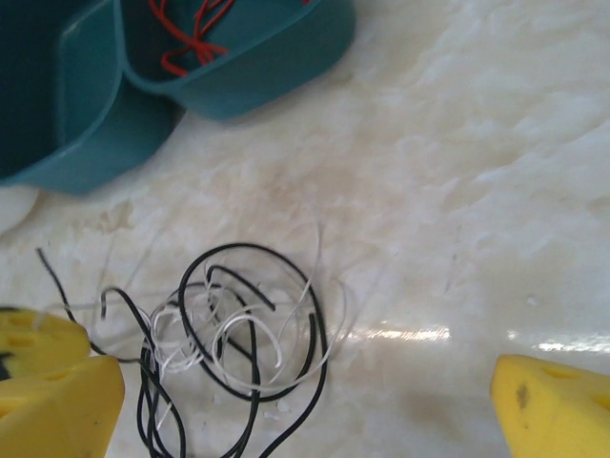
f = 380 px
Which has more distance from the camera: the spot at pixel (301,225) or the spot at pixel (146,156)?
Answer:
the spot at pixel (146,156)
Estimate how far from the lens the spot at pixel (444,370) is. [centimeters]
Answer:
19.6 centimeters
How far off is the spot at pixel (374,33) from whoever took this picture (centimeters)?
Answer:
25.9 centimeters
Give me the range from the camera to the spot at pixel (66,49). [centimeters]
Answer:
40.4 centimeters
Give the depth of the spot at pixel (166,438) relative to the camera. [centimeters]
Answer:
25.1 centimeters
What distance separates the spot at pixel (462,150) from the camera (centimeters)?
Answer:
21.8 centimeters
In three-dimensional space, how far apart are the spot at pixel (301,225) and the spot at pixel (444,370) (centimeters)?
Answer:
12.0 centimeters
